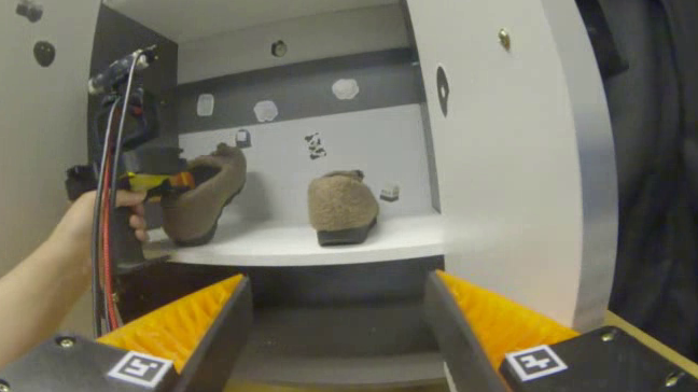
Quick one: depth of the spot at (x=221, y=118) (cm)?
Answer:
The spot at (x=221, y=118) sits about 65.4cm away.
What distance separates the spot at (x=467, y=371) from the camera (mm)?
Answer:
Close to 94mm.
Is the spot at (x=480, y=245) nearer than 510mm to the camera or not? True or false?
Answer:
true
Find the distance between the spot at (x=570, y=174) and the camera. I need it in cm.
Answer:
9.3cm from the camera.
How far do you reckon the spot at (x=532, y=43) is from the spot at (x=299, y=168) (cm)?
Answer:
About 57.2cm apart.
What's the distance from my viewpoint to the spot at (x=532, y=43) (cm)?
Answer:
Roughly 9.7cm from the viewpoint.
